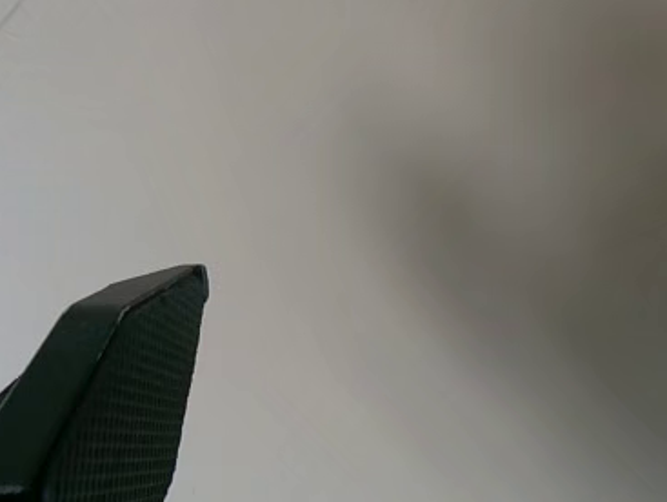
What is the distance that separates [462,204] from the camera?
0.221 metres

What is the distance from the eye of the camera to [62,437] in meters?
0.063

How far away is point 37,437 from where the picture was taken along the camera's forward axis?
0.063 metres

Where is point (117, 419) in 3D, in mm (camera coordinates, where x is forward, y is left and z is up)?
(72, 21, -17)

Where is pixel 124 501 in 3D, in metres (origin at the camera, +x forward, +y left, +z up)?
(0.074, 0.021, -0.025)

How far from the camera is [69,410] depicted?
6.5 centimetres

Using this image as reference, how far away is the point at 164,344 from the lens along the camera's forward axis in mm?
88

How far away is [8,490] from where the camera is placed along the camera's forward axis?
2.33 inches

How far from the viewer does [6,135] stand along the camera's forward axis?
1.100 ft

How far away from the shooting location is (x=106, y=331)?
0.073 metres

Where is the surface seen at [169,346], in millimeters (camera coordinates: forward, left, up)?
(90, 20, -12)

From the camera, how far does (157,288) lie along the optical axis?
88 mm
